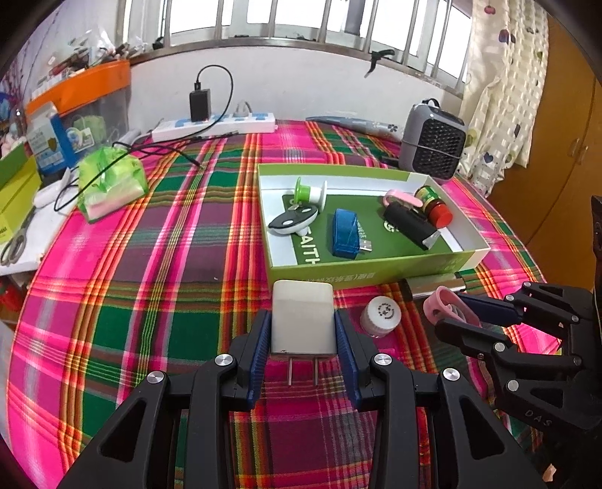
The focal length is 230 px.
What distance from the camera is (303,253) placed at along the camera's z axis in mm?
200

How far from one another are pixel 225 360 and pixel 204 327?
8.0cm

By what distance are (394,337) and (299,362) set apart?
75 mm

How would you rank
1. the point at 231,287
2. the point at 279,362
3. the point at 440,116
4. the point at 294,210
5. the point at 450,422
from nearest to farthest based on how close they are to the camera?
the point at 450,422, the point at 279,362, the point at 231,287, the point at 294,210, the point at 440,116

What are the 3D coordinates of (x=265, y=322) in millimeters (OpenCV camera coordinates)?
(-17, 32, 107)

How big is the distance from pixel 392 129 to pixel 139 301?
0.554 m

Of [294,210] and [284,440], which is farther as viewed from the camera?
[294,210]

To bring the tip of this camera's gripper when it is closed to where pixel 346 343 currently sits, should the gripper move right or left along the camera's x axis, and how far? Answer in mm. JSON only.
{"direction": "right", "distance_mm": 19}

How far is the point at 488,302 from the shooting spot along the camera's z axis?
4.64 inches

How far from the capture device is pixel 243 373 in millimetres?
73

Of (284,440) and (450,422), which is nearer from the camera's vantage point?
(450,422)

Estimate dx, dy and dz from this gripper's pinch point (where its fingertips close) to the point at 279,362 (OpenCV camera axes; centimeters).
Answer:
(-1.3, 3.4, 0.8)

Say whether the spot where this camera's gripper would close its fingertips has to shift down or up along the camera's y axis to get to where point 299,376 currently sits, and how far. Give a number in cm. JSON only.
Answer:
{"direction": "down", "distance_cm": 4.2}

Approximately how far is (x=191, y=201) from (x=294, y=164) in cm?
12.3

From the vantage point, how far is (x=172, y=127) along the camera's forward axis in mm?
352

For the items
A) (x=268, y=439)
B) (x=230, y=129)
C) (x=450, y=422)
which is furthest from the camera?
(x=230, y=129)

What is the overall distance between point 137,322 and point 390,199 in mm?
290

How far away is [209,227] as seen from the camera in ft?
0.696

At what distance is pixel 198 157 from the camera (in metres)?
0.312

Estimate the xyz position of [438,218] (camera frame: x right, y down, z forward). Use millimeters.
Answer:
(165, -45, 240)

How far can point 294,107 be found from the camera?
0.557m

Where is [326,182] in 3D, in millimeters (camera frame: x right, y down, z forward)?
(26, -74, 224)

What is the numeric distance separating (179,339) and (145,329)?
31 millimetres

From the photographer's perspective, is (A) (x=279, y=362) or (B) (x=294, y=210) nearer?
(A) (x=279, y=362)

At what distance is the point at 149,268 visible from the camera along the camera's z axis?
0.173 metres

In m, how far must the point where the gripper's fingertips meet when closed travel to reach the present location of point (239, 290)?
0.061

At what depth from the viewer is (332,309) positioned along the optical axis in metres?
0.116
